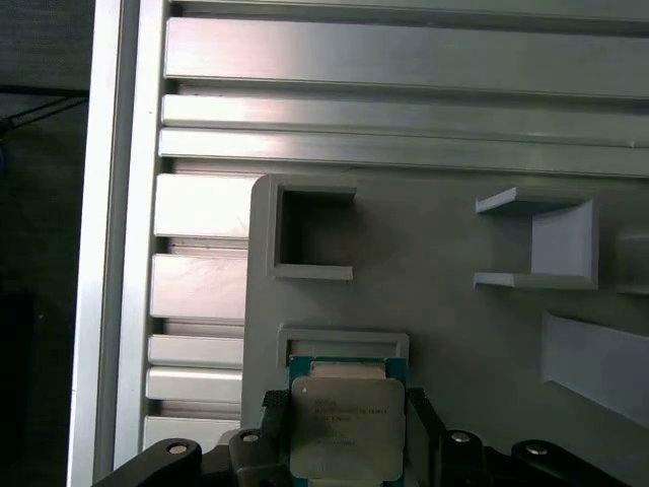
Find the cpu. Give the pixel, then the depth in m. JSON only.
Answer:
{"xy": [341, 425], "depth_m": 0.148}

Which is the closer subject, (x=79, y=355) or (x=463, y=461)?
(x=463, y=461)

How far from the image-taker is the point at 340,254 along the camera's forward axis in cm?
19.1

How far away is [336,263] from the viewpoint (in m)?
0.191

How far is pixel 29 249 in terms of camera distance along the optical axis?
105.1 cm

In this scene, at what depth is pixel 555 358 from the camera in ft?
0.598

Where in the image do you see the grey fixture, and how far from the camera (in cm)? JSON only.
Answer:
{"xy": [456, 335], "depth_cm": 19.0}

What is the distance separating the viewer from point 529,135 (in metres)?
0.201

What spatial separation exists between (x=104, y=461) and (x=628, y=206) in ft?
0.933

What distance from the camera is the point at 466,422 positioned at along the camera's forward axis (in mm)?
189

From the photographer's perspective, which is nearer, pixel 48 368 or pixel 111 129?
pixel 111 129

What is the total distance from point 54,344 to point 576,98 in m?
1.221

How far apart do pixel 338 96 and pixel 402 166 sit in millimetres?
48

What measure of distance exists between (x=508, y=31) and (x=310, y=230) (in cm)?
14.2

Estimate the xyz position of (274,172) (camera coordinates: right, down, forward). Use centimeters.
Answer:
(-2.4, -3.7, 20.1)

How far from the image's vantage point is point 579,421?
18.9 cm

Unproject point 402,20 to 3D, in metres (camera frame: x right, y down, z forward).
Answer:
(0.041, -0.116, 0.204)

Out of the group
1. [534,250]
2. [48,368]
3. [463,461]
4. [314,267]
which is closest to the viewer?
[463,461]

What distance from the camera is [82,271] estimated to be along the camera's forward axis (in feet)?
0.648
